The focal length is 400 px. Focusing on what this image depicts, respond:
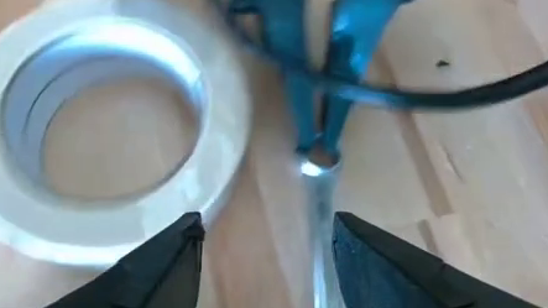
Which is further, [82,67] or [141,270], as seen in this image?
[82,67]

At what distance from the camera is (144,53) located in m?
0.176

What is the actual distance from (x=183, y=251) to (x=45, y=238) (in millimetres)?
85

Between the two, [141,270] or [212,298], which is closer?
[141,270]

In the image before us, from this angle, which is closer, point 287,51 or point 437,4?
point 287,51

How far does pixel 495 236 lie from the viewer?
0.633 ft

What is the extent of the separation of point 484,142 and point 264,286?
13.2 centimetres

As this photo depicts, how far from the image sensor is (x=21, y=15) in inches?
8.02

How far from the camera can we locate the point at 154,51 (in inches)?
6.85

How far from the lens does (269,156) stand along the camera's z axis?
0.632 ft

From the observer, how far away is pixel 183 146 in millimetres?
188

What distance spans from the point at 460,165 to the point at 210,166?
0.126m

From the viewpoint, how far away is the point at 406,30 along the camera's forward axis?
0.232 meters

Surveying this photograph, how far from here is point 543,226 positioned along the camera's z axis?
19.8 cm

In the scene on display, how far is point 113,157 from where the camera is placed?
0.182 meters

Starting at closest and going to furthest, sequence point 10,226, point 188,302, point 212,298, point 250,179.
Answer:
point 188,302 → point 10,226 → point 212,298 → point 250,179

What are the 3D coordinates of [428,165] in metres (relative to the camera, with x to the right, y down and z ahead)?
(0.075, 0.006, 0.202)

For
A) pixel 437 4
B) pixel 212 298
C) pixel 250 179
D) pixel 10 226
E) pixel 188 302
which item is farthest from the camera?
pixel 437 4

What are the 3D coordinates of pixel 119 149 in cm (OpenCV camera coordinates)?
(-7.3, -0.2, 18.3)

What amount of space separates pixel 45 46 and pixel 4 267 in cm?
9.6

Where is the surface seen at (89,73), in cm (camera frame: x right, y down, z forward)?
(-9.0, -3.9, 18.9)

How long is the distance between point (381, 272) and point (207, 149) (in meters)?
0.092

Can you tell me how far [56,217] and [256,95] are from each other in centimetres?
11.0
